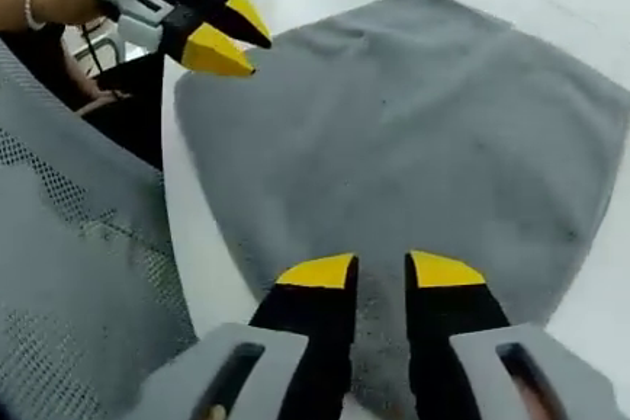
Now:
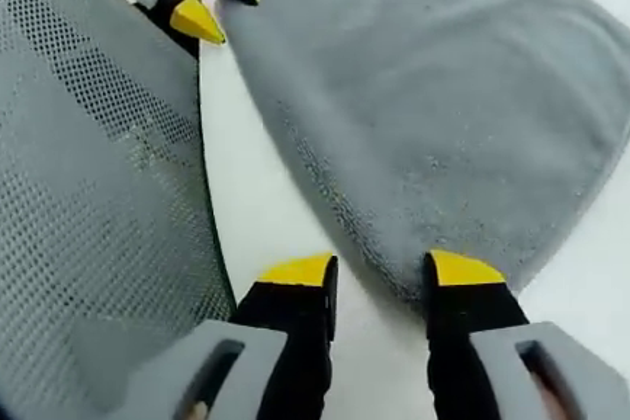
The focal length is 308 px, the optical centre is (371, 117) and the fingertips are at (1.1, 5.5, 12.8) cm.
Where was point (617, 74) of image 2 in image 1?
[592, 137]
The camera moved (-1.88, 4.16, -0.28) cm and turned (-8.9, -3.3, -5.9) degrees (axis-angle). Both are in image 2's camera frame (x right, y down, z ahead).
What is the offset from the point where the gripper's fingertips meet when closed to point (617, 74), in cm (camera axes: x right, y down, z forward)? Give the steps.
In image 1: (592, 137)
Lens distortion: too large to triangulate
Depth by eye ~ 20.2 cm
Right of the camera ~ 21.3 cm
Down from the camera ~ -3.7 cm
From the fingertips = (right, down, depth) - fingertips = (21.3, -3.7, 20.2) - (1.1, 5.5, 12.8) = (20.2, -9.2, 7.4) cm
Would closing now pinch that exact spot? no
